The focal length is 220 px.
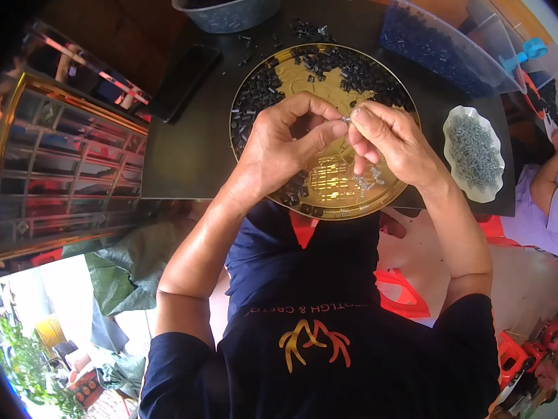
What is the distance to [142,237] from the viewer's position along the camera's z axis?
64.0cm

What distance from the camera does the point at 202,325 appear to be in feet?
0.85

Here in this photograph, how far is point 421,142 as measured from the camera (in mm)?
168

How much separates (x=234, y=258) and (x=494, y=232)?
99.3cm

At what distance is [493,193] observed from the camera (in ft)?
0.84

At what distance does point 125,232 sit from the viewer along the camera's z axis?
2.036 ft

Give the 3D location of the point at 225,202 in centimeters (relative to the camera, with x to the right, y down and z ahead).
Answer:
(-5.6, -0.8, 22.0)

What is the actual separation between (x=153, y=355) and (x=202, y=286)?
0.413 feet

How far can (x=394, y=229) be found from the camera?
0.97 metres

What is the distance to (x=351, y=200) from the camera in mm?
300

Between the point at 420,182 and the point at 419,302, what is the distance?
720mm

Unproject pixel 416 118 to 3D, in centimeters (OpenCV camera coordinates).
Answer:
(23.0, -15.8, 28.5)

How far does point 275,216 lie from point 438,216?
32.8 centimetres

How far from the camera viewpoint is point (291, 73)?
302 mm

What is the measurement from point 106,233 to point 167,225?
10.21 inches

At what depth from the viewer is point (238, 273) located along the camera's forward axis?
46.2 centimetres

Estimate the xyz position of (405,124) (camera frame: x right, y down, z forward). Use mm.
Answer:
(118, -82, 166)

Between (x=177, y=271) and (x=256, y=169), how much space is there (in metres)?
0.18
